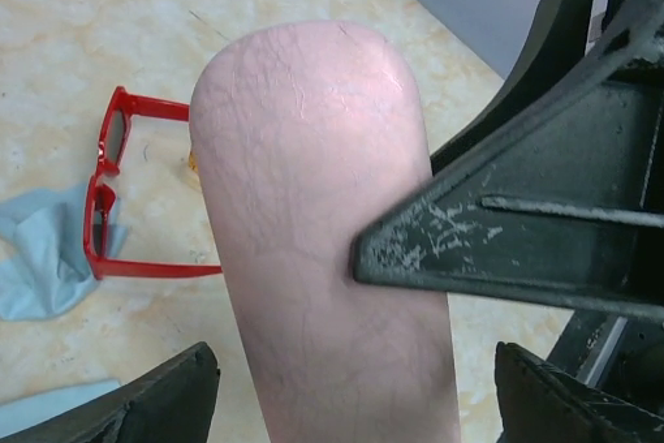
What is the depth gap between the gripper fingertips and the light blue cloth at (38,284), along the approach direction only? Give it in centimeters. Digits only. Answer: 12.6
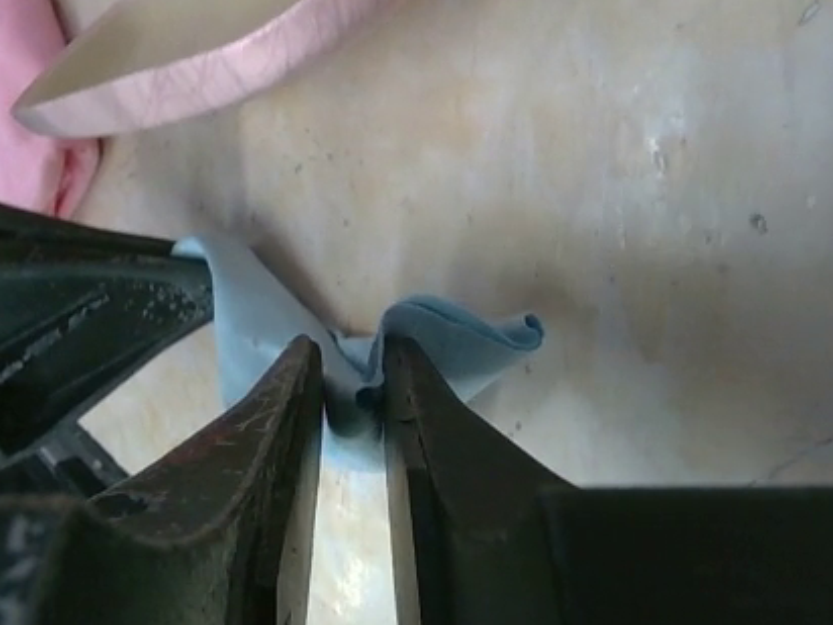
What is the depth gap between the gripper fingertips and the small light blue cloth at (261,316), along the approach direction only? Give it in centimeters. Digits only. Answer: 3.2
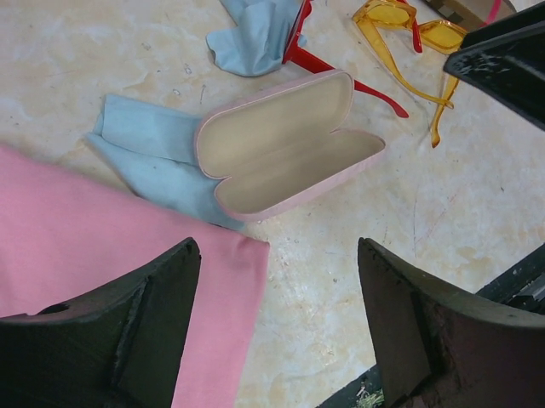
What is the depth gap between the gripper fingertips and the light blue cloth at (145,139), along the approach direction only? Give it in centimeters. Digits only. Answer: 12.6
